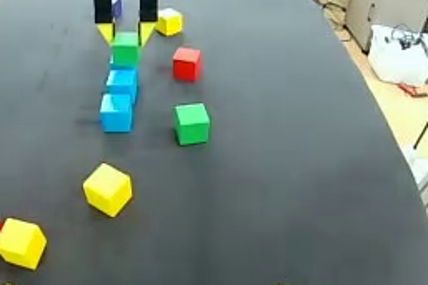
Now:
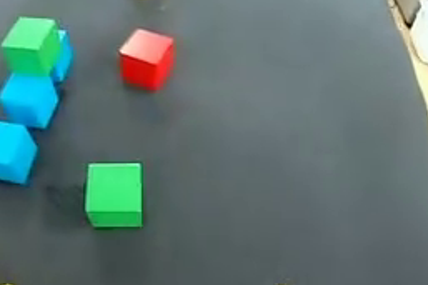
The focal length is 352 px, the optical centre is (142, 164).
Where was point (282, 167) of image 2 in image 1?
[274, 109]
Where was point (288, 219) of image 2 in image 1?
[284, 131]
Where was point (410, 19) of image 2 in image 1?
[366, 46]
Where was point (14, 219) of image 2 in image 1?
[125, 149]
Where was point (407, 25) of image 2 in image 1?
[364, 53]
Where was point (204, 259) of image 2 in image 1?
[243, 153]
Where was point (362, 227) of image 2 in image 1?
[329, 133]
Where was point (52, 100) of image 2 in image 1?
[133, 89]
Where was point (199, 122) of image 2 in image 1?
[221, 94]
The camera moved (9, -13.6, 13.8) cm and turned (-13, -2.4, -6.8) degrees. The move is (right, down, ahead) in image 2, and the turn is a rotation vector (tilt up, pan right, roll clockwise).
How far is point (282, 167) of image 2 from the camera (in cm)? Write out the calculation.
Same point in image 1: (274, 109)
Lens distortion: too large to triangulate
Depth ≈ 23.3 cm
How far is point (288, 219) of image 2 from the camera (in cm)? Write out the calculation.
Same point in image 1: (284, 131)
Lens distortion: too large to triangulate
Depth ≈ 21.5 cm
